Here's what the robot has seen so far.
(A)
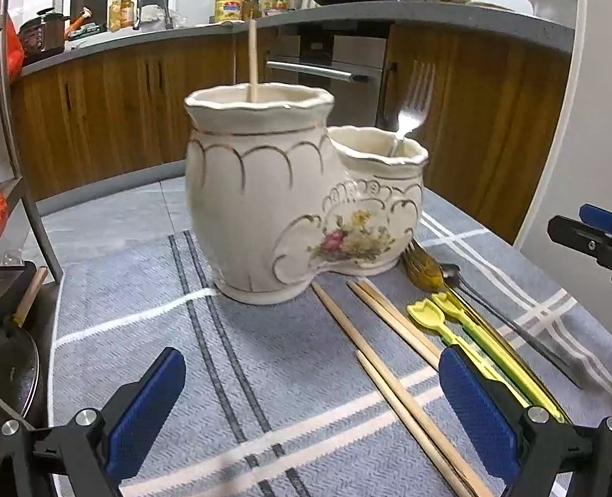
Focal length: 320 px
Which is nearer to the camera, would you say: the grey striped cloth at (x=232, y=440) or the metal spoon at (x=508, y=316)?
The grey striped cloth.
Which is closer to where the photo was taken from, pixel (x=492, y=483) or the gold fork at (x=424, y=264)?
Pixel (x=492, y=483).
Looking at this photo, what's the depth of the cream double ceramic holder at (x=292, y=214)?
About 6.6 inches.
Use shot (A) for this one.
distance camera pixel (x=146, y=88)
About 47.9 inches.
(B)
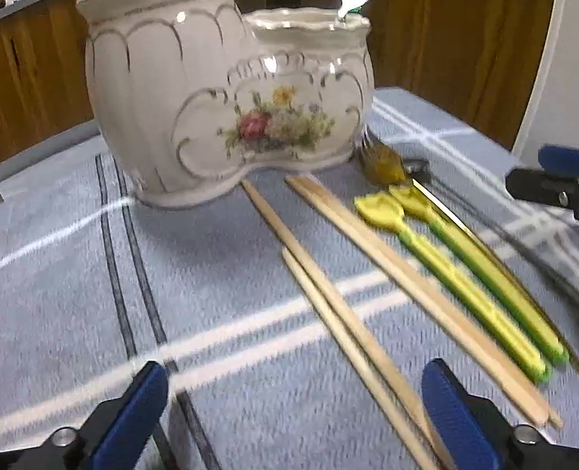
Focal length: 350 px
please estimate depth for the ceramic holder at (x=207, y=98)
About 6.1 inches.
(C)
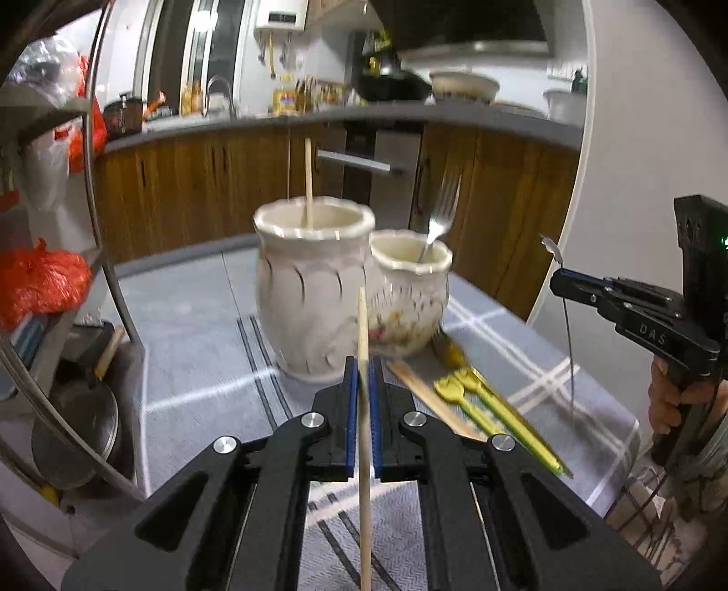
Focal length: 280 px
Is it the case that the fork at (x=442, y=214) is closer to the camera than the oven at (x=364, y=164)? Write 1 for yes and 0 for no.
1
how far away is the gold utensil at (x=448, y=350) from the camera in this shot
About 10.2 inches.
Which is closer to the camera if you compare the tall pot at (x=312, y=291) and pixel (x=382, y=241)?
The tall pot at (x=312, y=291).
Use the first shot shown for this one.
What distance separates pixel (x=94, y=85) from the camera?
About 41.7 inches.
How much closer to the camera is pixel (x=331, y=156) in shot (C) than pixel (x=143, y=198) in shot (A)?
17.8 inches.
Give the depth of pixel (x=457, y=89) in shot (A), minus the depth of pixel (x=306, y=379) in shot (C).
9.2 inches.
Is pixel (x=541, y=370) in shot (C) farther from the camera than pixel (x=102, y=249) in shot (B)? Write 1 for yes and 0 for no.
1
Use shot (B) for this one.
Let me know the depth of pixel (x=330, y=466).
About 3.9 inches.
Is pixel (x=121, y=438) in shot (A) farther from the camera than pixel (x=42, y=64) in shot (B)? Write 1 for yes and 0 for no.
0
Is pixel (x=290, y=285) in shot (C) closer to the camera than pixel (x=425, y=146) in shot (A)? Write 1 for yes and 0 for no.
1
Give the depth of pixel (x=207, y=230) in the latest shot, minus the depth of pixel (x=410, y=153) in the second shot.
45.5 inches.
